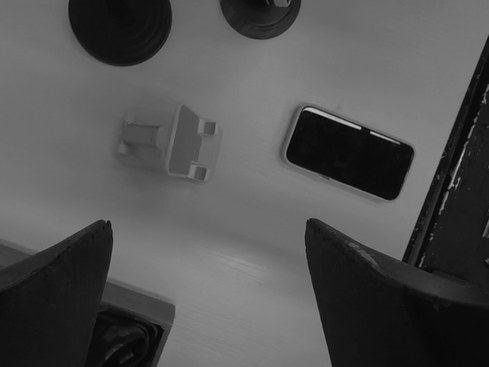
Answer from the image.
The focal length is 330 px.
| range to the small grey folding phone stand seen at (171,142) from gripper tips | 14.3 cm. |
